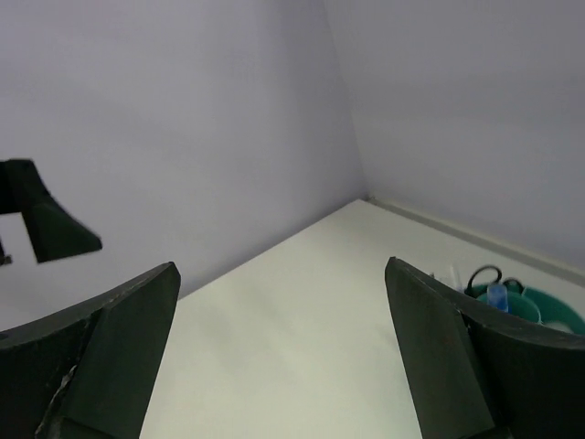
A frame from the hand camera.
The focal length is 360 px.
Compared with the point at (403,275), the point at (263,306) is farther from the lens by 543 mm.
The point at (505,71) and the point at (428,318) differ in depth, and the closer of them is the point at (428,318).
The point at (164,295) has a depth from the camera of 133 mm.
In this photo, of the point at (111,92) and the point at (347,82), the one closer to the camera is the point at (111,92).
